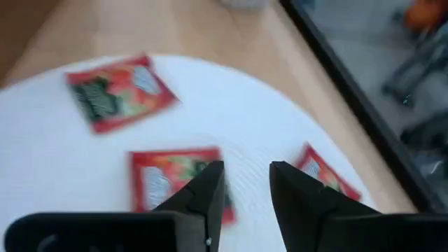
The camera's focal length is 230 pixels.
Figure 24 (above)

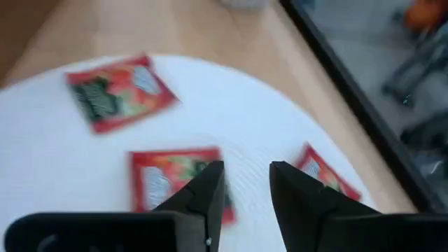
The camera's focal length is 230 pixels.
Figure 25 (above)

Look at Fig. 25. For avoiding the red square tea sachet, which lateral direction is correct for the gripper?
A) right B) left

A) right

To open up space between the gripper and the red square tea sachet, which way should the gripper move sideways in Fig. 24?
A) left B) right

B) right

